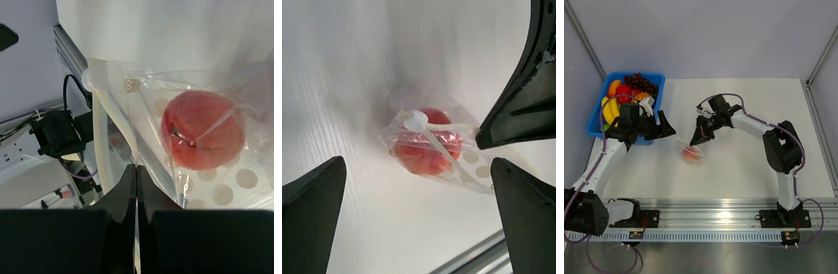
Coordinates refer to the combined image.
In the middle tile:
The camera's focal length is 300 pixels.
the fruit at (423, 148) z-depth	10.2 inches.
